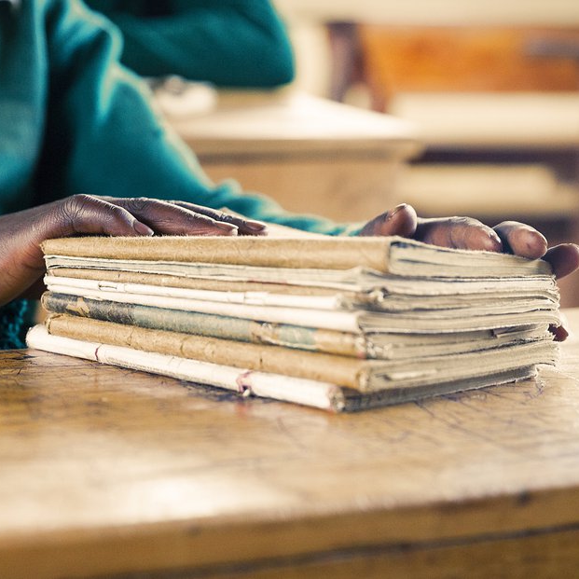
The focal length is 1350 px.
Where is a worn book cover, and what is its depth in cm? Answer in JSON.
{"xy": [305, 359], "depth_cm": 63.7}
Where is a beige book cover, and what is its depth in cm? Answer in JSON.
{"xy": [306, 254], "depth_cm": 62.4}
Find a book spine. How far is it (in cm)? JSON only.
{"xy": [210, 325], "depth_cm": 67.6}
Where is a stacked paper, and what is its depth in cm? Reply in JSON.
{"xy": [300, 313], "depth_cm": 63.3}
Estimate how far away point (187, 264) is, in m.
0.68
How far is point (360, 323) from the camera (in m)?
0.61
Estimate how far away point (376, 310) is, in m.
0.62
